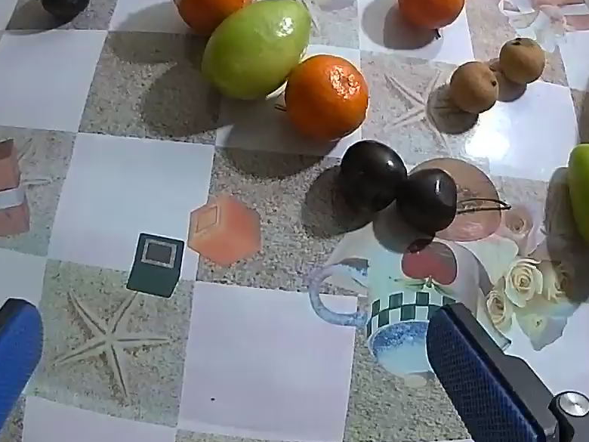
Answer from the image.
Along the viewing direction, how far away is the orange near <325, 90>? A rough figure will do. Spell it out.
Eighteen centimetres
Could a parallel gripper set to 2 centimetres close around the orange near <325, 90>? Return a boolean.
False
